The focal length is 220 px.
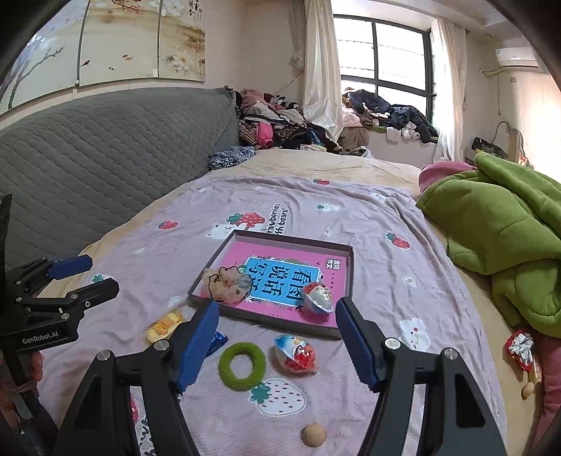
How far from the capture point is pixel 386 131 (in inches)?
85.02

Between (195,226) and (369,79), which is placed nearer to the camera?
(195,226)

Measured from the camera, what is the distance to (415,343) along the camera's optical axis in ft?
0.95

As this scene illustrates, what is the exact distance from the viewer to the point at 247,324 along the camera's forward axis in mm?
362

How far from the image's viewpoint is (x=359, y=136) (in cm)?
224.4

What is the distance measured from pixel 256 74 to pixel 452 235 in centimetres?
276.0

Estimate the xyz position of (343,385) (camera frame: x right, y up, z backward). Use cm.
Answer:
(9.5, -20.4, -25.6)

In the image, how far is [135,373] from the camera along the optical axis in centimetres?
6.0

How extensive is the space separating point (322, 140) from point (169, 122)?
1.57m

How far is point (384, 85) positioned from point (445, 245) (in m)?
3.14

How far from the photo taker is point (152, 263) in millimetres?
491

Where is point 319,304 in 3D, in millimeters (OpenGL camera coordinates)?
(67, -97, -342)

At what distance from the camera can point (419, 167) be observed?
226.5 cm

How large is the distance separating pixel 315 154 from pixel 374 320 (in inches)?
53.08

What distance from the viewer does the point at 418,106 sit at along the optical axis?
2240 millimetres

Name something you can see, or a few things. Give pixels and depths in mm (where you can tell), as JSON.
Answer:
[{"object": "small wooden ball", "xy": [314, 435]}, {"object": "red wrapped candy", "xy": [522, 351]}, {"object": "green ring", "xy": [242, 366]}, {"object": "foil egg", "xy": [317, 297], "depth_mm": 347}, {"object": "beige scrunchie", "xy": [228, 282], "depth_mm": 398}]

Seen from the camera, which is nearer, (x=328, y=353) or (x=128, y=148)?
(x=328, y=353)

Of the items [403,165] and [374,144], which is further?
[374,144]
